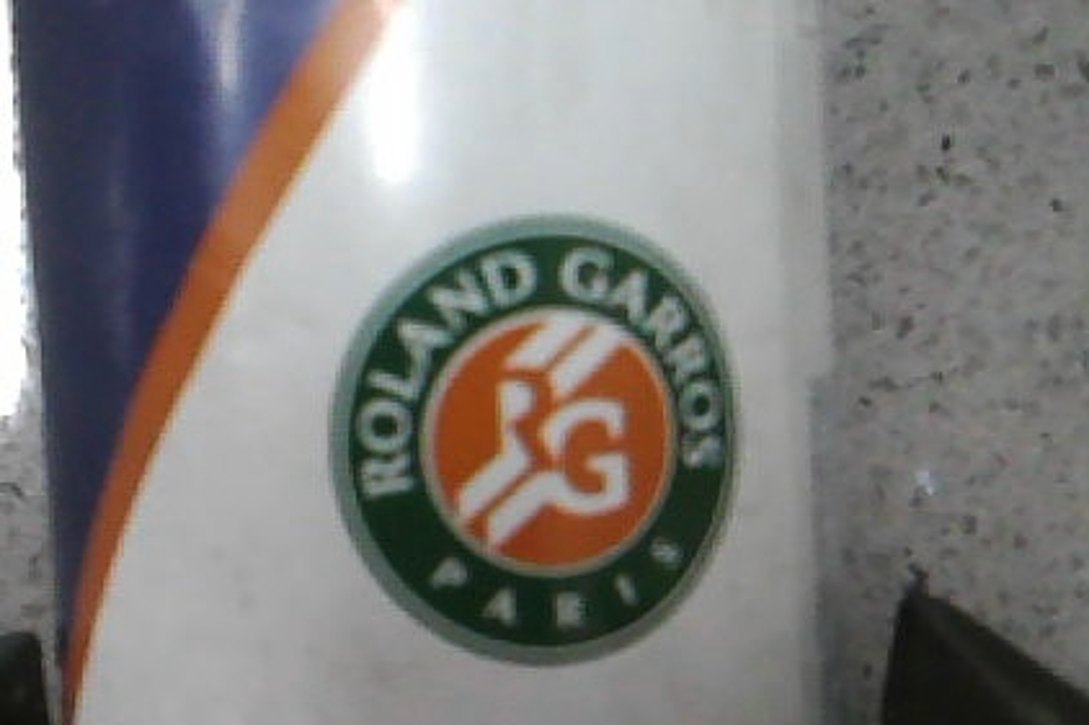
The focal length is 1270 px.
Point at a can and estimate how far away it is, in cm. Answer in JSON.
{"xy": [406, 96], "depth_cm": 8.4}
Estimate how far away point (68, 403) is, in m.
0.093
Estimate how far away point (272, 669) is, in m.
0.089
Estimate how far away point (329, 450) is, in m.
0.086
